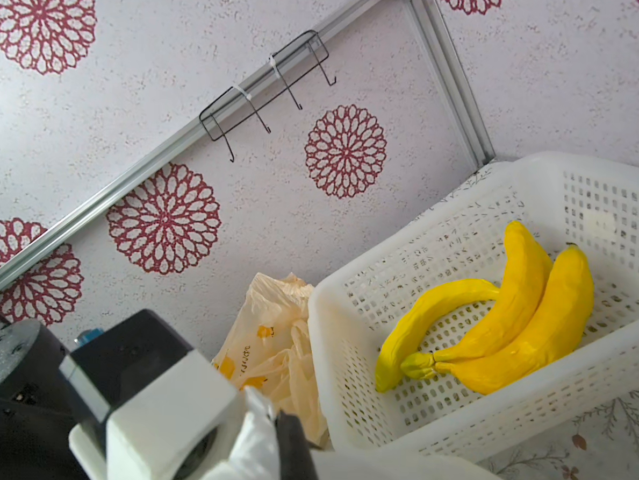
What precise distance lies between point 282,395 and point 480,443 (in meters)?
0.221

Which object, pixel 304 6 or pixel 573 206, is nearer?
pixel 573 206

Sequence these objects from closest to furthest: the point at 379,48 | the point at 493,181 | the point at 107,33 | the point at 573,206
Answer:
the point at 573,206 → the point at 493,181 → the point at 107,33 → the point at 379,48

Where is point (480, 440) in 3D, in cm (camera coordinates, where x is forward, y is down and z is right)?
(31.8, 15.3, 12.9)

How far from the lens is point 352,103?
27.81 inches

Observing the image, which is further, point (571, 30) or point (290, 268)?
point (290, 268)

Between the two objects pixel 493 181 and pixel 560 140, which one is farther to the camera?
pixel 560 140

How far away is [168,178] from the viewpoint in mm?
638

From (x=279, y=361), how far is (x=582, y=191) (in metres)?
0.402

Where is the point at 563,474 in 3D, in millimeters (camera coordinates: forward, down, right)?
(319, 174, 191)

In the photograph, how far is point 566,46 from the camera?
0.531 meters

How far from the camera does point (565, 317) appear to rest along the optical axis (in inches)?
13.96

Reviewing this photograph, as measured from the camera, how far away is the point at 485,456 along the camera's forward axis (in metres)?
0.343

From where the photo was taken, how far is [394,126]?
74.7cm

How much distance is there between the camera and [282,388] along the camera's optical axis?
457 mm

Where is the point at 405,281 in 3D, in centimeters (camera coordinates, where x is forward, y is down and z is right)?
(52.9, 5.3, 11.6)

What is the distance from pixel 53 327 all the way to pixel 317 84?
2.211 ft

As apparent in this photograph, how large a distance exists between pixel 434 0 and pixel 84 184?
70.0cm

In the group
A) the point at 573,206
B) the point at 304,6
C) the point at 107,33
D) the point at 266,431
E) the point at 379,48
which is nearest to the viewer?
the point at 266,431

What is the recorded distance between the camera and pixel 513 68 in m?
0.623

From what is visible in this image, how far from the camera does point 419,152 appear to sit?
30.71 inches

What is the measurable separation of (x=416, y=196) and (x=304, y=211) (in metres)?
0.248

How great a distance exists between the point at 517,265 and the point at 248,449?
399 mm
